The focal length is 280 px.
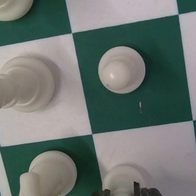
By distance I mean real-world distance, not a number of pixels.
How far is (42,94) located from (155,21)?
46 millimetres

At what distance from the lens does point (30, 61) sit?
0.10 m

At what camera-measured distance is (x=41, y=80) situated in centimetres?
9.7

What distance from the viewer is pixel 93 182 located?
107mm

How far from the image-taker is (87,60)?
0.10m

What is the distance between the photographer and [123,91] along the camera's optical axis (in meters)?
0.09

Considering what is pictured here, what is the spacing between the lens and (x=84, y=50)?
9.9 cm

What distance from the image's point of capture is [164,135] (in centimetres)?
10.0

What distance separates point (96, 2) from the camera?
0.10 meters

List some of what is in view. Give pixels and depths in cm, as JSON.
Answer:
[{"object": "bishop", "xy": [11, 84], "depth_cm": 8.4}, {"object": "white pawn", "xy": [121, 178], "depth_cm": 10.1}, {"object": "white knight", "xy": [41, 191], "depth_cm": 8.6}]

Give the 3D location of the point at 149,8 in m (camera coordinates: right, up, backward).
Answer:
(0.018, 0.030, -0.093)

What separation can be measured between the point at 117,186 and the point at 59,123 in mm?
31

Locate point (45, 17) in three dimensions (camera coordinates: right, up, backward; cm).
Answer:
(-1.8, 2.8, -10.0)

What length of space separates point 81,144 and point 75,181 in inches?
0.56
